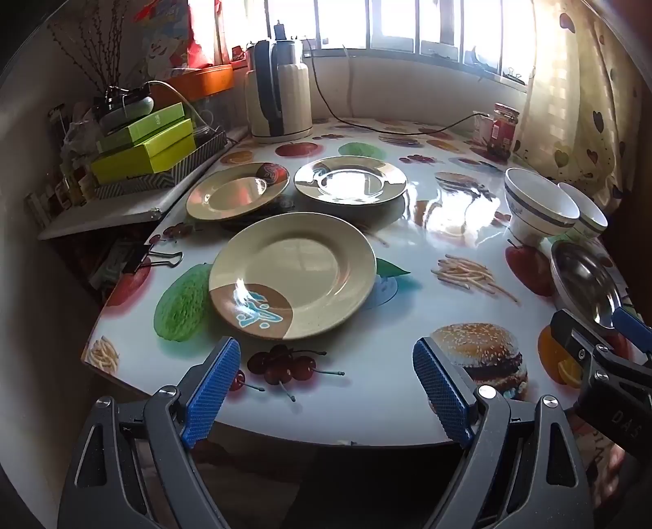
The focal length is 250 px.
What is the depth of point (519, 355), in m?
0.15
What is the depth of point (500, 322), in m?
0.17
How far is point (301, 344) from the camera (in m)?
0.18
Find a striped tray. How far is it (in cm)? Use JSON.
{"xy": [168, 179], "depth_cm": 38.1}
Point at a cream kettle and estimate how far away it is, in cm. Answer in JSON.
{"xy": [277, 63], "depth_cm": 36.0}
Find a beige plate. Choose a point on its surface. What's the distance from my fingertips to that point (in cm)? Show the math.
Where the fingertips would meet: at (323, 338), depth ≈ 13.1 cm
Beige plate: at (293, 274), depth ≈ 22.2 cm
Forward = object depth - fingertip depth = 22.2 - 13.1 = 9.1 cm
Right of the fingertips ≈ -2.7 cm
Down from the fingertips ≈ -3.3 cm
Total distance = √(forward² + right² + down²) = √(9.1² + (-2.7)² + (-3.3)²) = 10.0 cm
